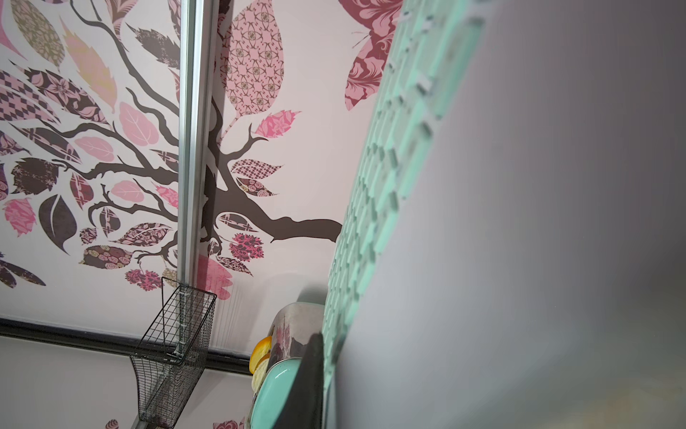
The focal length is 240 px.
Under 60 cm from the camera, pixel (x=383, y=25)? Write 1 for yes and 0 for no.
1
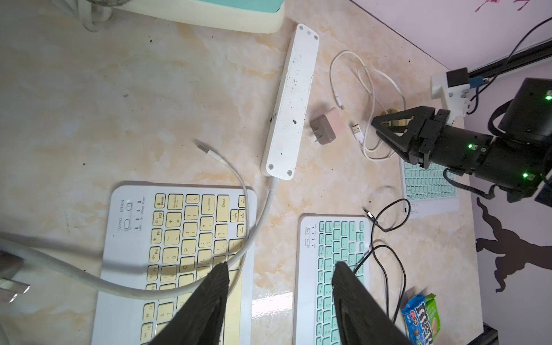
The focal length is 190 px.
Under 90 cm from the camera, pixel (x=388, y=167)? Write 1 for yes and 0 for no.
1
